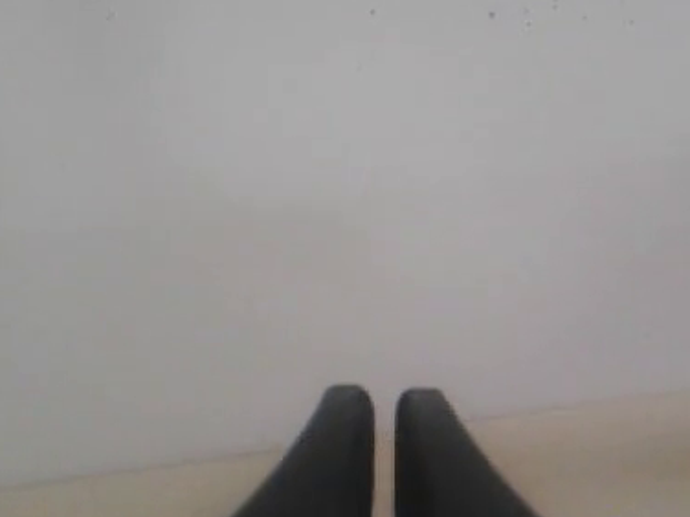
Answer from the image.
- Guess how far the surface at (388, 57) is from the lens.
- It's roughly 58.0 centimetres from the lens.
- Guess how far the surface at (545, 446) is from the lens.
- It's roughly 60.9 centimetres from the lens.
- Guess how far the surface at (105, 109) is from the lens.
- It's roughly 58.9 centimetres from the lens.
- Guess how far the surface at (672, 222) is from the lens.
- It's roughly 60.9 centimetres from the lens.
- Guess how far the surface at (92, 140) is from the lens.
- It's roughly 59.4 centimetres from the lens.
- Guess how far the surface at (52, 142) is from the lens.
- It's roughly 59.5 centimetres from the lens.
- At what distance from the camera does the surface at (626, 175) appear?
- 59.9 centimetres or so.
- Distance, the surface at (52, 142) to the surface at (92, 140)?
- Somewhere around 2.5 centimetres.
